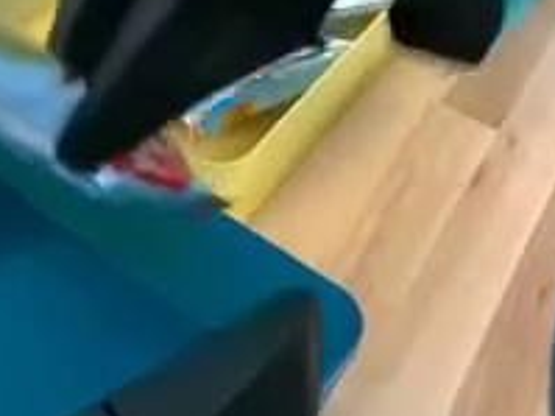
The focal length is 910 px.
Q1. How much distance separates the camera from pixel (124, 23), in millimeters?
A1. That's 257 mm.

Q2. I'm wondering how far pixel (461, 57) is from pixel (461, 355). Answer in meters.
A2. roughly 0.216 m

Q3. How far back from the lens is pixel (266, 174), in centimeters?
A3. Maybe 44.6 cm.

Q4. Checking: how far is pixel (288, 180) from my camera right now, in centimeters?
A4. It's roughly 48.2 cm from the lens.

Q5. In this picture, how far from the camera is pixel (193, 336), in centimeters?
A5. Roughly 41.6 cm.

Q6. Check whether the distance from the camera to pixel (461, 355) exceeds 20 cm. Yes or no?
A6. yes

